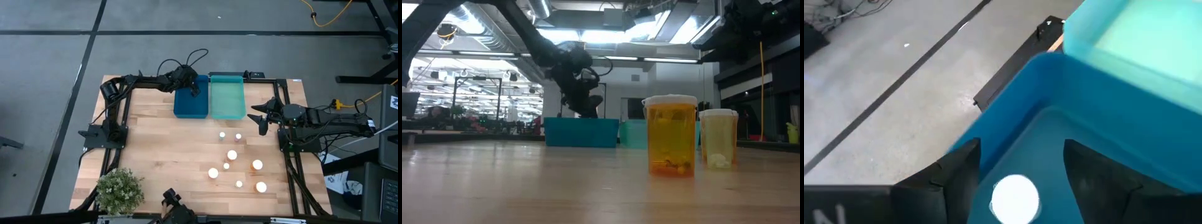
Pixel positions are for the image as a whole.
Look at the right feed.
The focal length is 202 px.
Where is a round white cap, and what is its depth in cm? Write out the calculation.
Pixel: (1015, 198)
Edge pixels: (991, 198), (1039, 198)
Size in the image = 1039 − 991 = 48 px
True size ≈ 2.6 cm
Distance from the camera = focal length × true size / size in the image = 202 × 2.6 / 48 = 10.9 cm
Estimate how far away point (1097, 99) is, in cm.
15.9
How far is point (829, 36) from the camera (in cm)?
205.6
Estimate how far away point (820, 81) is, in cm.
176.0
